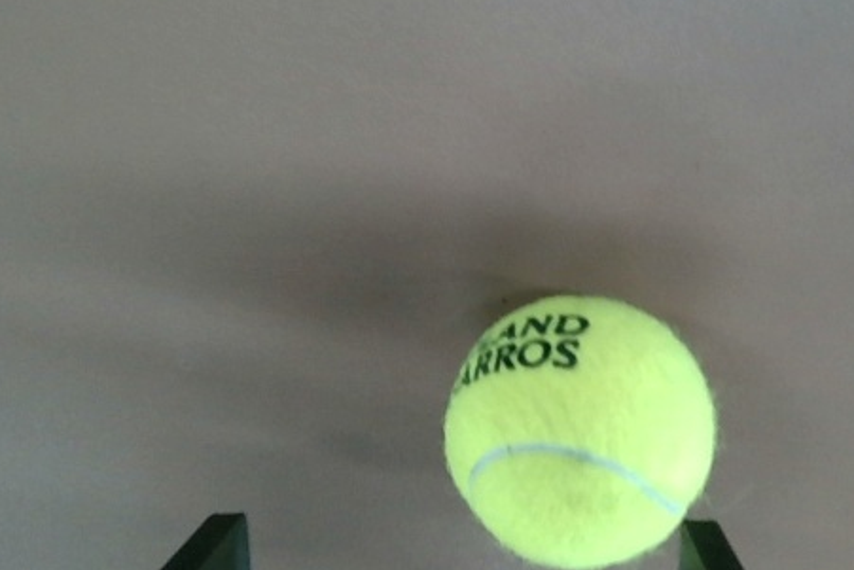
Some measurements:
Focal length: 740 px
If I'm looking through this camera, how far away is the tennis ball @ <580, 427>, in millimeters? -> 157 millimeters
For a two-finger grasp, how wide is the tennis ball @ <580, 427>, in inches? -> 2.5 inches
